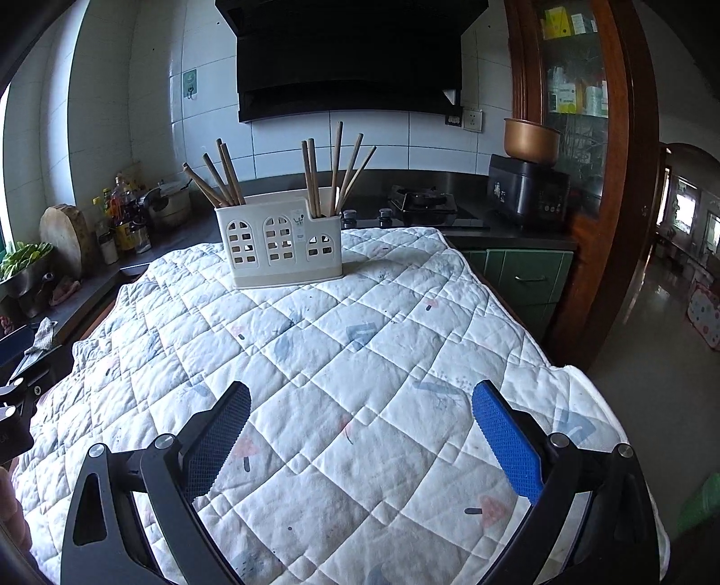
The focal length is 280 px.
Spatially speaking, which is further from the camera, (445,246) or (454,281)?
(445,246)

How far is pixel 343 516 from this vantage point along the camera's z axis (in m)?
0.160

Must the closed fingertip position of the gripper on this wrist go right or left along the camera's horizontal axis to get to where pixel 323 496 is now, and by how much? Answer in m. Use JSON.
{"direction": "left", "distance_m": 0.028}

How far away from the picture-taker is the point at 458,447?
20.5 cm

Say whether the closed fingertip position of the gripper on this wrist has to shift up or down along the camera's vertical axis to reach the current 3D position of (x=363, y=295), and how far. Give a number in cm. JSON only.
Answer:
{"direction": "up", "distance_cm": 5.2}

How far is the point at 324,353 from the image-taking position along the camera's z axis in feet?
1.024

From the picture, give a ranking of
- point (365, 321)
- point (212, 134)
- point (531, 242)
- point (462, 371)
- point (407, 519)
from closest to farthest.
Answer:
point (407, 519) < point (462, 371) < point (365, 321) < point (531, 242) < point (212, 134)

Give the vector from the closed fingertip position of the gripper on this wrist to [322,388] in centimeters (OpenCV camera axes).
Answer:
(-3.8, 4.6, 14.1)

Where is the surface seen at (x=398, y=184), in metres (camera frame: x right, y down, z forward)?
(0.170, -0.520, 1.097)

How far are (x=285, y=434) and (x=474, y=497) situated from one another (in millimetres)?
169

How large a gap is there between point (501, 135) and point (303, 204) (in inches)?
46.34

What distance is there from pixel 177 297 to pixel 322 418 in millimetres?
374

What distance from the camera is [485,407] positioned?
0.096 metres

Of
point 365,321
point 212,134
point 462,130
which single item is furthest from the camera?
point 462,130

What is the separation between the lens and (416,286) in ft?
1.418

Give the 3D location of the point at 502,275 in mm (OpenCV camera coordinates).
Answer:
(448, -97, 779)

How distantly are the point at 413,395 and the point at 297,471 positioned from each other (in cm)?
13.0

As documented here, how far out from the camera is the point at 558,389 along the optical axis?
22.4 centimetres

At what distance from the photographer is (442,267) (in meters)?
0.477

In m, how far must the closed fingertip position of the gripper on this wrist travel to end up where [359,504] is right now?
0.118

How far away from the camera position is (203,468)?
0.064m

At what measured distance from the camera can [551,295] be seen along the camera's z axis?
0.847 meters

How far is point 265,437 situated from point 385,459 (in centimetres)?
10.7

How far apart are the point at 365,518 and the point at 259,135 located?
1.242m

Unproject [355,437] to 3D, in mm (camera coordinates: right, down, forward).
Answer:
(-3, 113, 221)

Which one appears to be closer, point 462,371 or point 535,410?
point 535,410

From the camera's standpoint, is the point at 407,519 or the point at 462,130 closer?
the point at 407,519
